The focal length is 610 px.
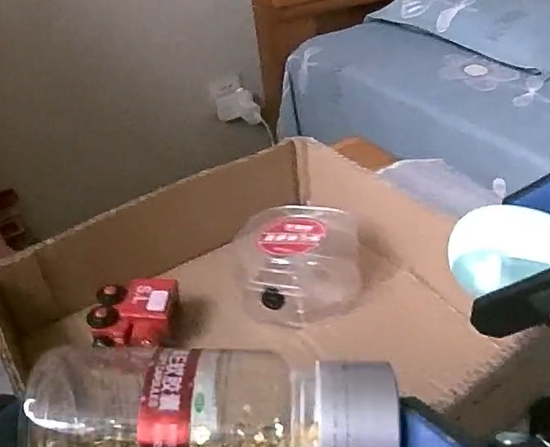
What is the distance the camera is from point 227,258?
0.44 meters

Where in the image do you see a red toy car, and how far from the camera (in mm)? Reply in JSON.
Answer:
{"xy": [133, 310], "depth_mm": 350}

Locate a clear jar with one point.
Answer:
[298, 266]

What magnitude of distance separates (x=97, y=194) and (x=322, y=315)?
1044 millimetres

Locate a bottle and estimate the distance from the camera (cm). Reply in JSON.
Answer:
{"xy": [207, 432], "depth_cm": 12.1}

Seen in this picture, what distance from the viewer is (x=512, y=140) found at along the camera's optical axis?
807 mm

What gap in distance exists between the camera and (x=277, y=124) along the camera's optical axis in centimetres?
132.8

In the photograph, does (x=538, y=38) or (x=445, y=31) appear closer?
(x=538, y=38)

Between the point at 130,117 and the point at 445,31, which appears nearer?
the point at 445,31

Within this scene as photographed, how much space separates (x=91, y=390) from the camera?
0.409ft

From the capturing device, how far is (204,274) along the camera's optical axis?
1.388ft

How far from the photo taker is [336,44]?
1.15 meters

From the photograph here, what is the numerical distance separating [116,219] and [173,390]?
0.28m

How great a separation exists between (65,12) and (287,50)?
456 millimetres

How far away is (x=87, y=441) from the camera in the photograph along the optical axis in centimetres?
11.8

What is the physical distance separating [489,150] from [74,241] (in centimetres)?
63.6

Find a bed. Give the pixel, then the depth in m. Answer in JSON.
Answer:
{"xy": [453, 92], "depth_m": 0.941}

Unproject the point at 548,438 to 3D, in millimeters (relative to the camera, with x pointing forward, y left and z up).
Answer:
(282, -146, -109)

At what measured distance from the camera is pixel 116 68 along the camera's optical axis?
4.003 feet

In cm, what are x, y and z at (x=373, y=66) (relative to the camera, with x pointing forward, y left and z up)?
(104.8, -17.7, 27.7)

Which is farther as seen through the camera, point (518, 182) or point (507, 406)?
point (518, 182)
